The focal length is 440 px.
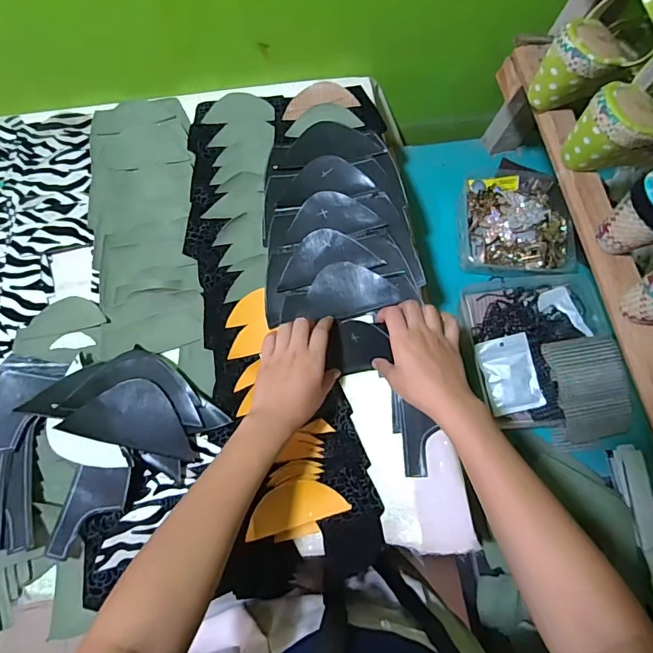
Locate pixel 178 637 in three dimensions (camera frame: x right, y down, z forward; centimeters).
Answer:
(-9.8, 20.2, 31.4)

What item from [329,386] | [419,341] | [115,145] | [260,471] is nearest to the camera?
[260,471]

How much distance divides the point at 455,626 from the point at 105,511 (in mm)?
403

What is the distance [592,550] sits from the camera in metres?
0.362

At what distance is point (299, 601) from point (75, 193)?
568 millimetres

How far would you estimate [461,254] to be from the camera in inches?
27.84

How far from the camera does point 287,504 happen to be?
1.624ft

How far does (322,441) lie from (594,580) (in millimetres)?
264

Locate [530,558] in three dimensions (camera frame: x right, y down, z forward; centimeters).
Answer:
(15.6, 17.6, 37.4)

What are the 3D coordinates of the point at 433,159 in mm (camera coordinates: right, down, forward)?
(188, -298, 757)

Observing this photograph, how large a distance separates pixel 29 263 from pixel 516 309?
65.2 centimetres

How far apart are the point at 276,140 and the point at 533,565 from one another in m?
0.544

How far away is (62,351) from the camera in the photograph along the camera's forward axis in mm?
525

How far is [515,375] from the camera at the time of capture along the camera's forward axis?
0.612m

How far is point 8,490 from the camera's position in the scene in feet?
1.547

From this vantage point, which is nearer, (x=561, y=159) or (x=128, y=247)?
(x=561, y=159)

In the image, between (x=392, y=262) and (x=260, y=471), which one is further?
(x=392, y=262)

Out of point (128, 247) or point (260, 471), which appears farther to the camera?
point (128, 247)

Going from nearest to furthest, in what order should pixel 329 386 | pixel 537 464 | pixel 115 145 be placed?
1. pixel 329 386
2. pixel 115 145
3. pixel 537 464

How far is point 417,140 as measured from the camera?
2.594ft

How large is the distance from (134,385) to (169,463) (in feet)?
0.300

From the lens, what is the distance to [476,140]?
2.533 feet

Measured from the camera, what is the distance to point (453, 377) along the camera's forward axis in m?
0.440
